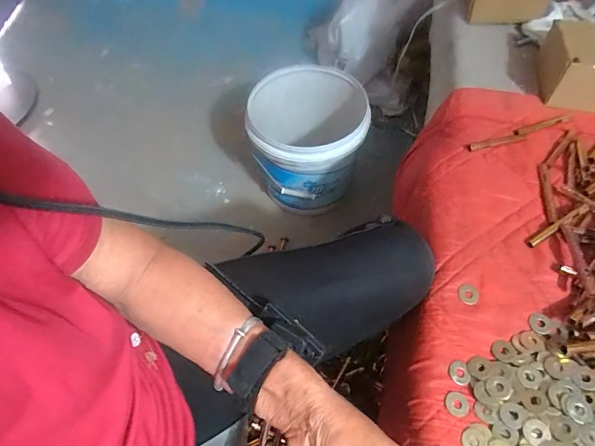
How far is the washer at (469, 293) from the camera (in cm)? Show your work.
Edges: (457, 294), (479, 294)
Real size ≈ 2.3 cm
Apparent size = 479 - 457 = 22 px
Focal length ≈ 390 px
Distance = focal length × real size / apparent size = 390 × 2.3 / 22 = 40.8 cm
